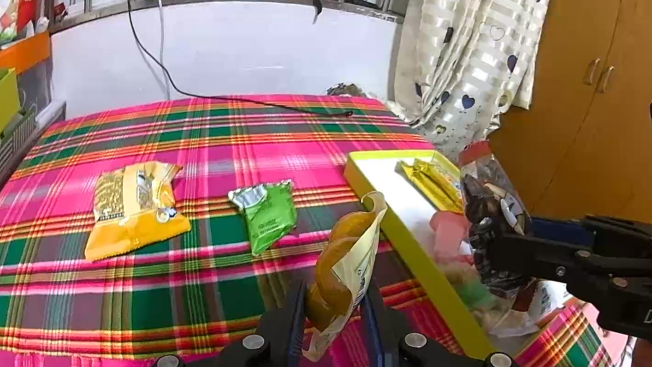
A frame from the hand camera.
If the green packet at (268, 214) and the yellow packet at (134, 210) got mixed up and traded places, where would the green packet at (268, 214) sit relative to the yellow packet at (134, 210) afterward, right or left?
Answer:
left
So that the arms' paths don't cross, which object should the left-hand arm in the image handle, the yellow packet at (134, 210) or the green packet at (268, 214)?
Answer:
the yellow packet
